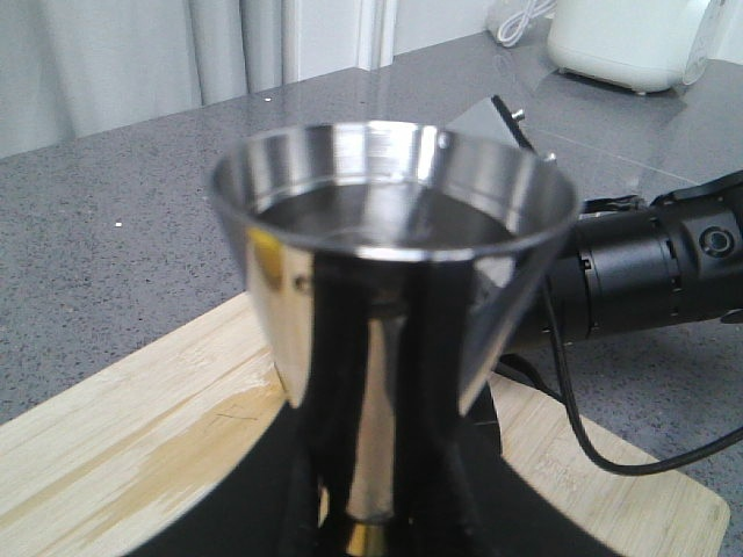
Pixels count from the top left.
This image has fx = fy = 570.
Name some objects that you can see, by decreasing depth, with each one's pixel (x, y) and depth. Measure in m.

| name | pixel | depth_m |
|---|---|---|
| white rice cooker | [639, 45] | 0.756 |
| wooden cutting board | [106, 463] | 0.262 |

